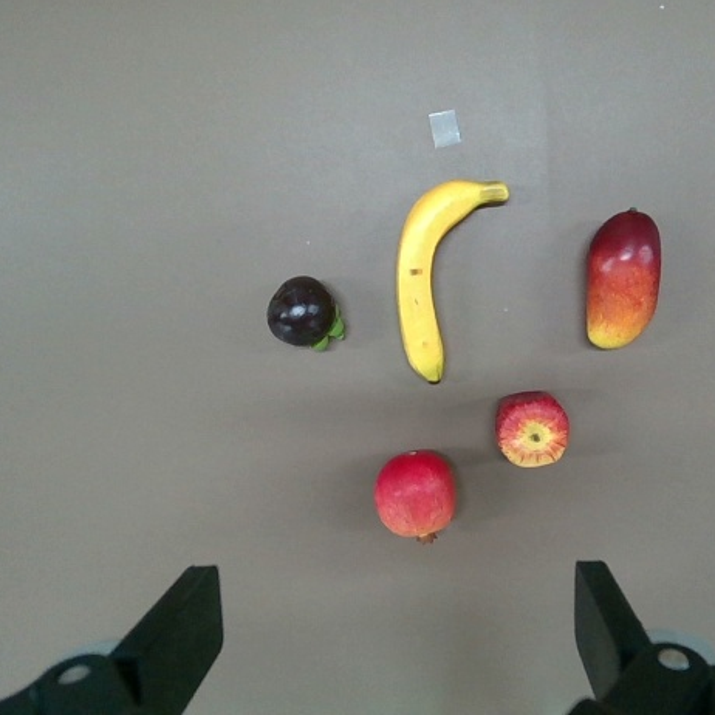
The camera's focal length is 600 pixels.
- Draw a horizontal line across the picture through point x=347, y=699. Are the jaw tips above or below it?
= above
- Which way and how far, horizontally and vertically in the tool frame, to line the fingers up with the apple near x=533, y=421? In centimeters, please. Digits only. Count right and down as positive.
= 9, 3
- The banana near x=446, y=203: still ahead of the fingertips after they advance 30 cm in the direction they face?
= yes
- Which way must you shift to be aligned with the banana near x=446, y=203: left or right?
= right
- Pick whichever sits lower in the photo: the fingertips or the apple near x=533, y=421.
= the fingertips
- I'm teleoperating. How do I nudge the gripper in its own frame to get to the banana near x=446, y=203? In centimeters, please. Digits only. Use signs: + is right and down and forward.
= 2, -16, 37
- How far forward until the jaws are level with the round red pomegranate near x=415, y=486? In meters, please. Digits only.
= 0.37
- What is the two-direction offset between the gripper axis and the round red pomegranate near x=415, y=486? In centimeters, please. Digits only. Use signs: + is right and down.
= -1, 9
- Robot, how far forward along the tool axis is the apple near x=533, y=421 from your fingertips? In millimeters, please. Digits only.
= 362
